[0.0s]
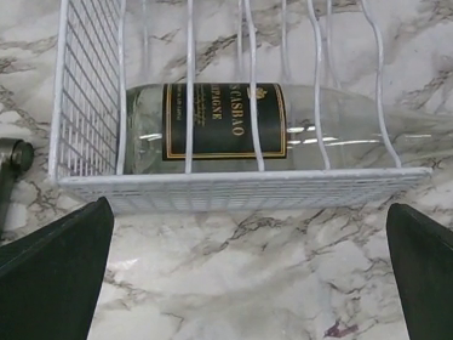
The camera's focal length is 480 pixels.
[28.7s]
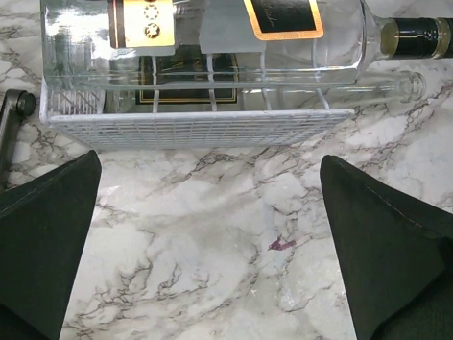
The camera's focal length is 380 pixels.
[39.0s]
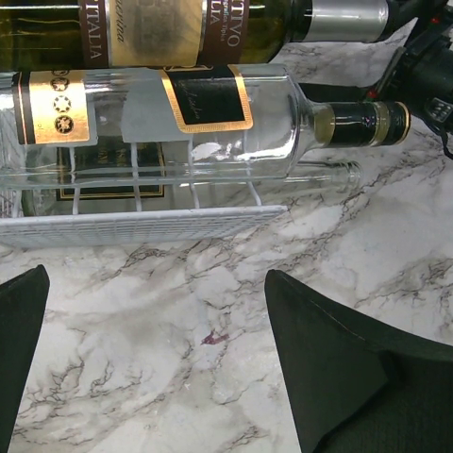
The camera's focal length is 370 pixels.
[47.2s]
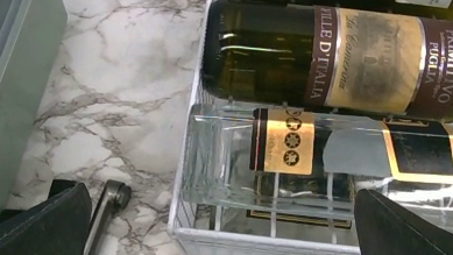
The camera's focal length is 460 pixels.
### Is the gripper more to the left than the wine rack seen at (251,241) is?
Yes.

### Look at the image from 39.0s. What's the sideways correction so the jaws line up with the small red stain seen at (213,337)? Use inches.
Right: 2 inches.

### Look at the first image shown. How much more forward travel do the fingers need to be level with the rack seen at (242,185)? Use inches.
Roughly 3 inches.

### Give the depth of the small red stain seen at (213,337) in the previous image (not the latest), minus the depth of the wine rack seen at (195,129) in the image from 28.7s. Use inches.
3 inches.

